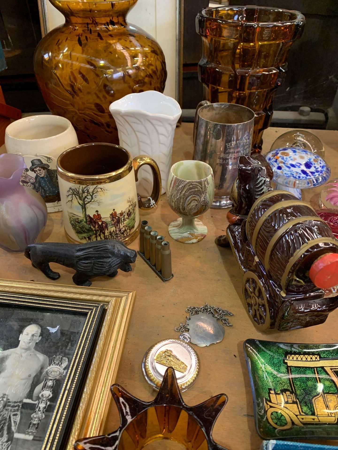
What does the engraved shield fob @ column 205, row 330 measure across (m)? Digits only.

0.035

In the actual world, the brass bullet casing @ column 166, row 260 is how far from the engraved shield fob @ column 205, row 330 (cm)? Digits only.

7.8

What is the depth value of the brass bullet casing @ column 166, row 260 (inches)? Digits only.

18.3

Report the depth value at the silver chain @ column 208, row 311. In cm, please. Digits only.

44.5

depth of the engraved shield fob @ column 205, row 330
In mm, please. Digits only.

430

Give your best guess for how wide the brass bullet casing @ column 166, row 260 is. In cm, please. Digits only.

1.0

